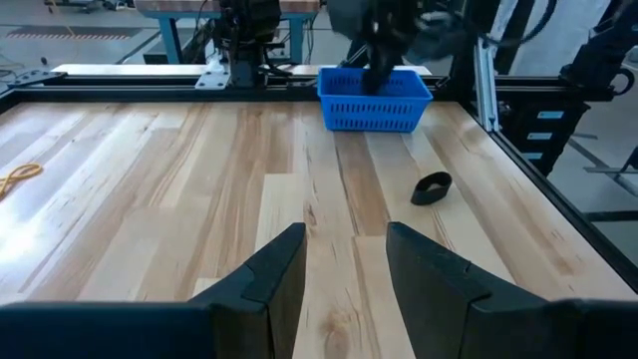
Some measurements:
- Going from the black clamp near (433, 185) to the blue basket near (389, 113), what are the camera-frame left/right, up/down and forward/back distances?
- left: 32 mm, up: 98 mm, forward: 80 mm
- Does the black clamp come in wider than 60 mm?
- no
